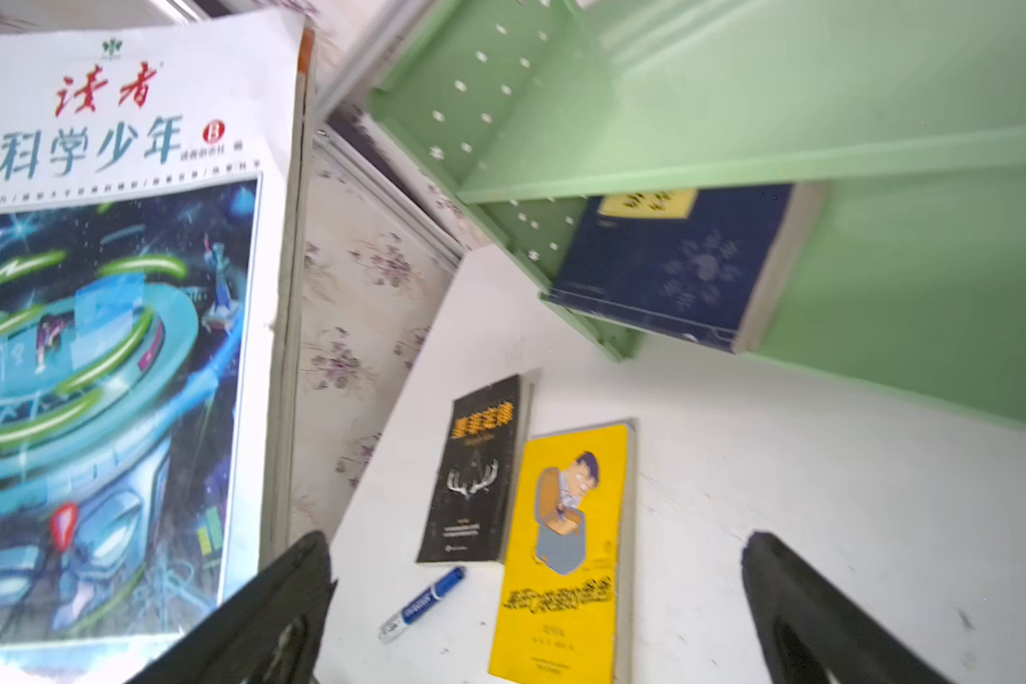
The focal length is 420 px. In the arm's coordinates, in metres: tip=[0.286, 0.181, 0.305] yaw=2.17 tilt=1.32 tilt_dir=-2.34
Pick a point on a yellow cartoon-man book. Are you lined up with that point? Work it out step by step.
Yellow cartoon-man book: pixel (568, 559)
Spot straight below the gripper: (831, 680)
Error right in the picture ~ -0.181 m
Error up in the picture ~ 0.096 m
Picture right, in the arm's axes = (cos(yaw), sin(yaw)) = (cos(2.17), sin(2.17)) = (-0.564, 0.826)
Picture up, in the arm's axes = (-sin(yaw), cos(yaw)) = (-0.826, -0.564)
Move = error right * picture right + error up * picture up = -0.181 * (-0.564, 0.826) + 0.096 * (-0.826, -0.564) = (0.023, -0.204) m
Target = tip + move = (0.286, 0.181) + (0.023, -0.204) = (0.309, -0.023) m
Length of the move = sqrt(0.023**2 + (-0.204)**2) = 0.205 m
Lined up (within 0.02 m)? 0.205 >= 0.02, so no
